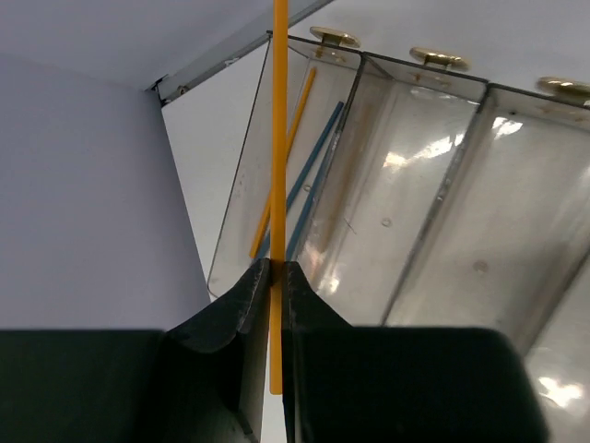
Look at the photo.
Camera distance of the spot at (204, 101) (inches)? A rough figure will do. Write numbers in words.
Sixteen inches.
what is distance of the spot at (135, 228) to the camera
Measure in inches. A rough figure will do. Write numbers in words.
Sixteen inches.
distance from camera to the spot at (387, 48) (inches)? A rough figure will do. Write numbers in words.
Eleven inches.
distance camera the spot at (241, 328)
Measure in inches. A rough figure will do. Write numbers in words.
Three inches.
Depth-wise, which is further back, the spot at (147, 41) or the spot at (549, 26)?
The spot at (147, 41).
Tell me how far into the scene the spot at (156, 132) sits, measured from the camera. Measure in inches. A rough figure will do. Write numbers in words.
Eighteen inches.
Find the real distance, not the image one, between the spot at (241, 328) and the spot at (135, 228). Measure in inches. A rough figure will do. Write numbers in words.
Fourteen inches.
